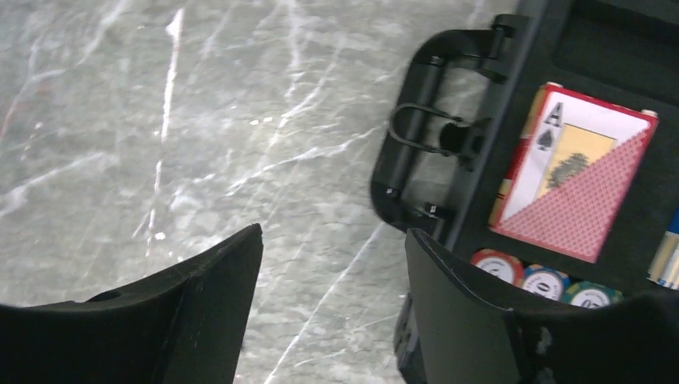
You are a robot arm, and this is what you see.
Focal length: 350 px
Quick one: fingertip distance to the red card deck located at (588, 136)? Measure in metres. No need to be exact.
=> Something like 0.16 m.
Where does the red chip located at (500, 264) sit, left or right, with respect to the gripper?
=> I'm going with right.
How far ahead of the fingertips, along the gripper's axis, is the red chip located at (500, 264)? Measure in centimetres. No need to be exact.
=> Something like 3 cm.
